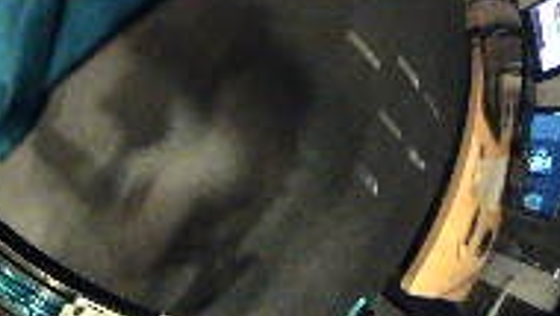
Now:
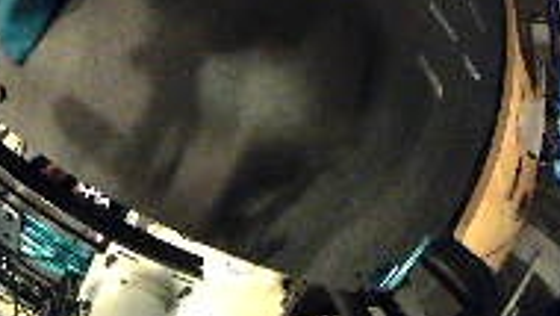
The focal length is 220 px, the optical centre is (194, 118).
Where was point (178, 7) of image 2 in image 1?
[139, 136]
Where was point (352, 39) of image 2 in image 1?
[290, 161]
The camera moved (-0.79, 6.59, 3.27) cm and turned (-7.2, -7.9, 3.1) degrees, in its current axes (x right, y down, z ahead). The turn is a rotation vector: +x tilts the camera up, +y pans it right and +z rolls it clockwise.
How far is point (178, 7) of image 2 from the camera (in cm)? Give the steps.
In image 1: (139, 136)
Lens distortion: too large to triangulate
Estimated depth ≈ 13.2 cm
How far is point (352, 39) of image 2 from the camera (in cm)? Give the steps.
In image 1: (290, 161)
Lens distortion: too large to triangulate
Estimated depth ≈ 13.1 cm
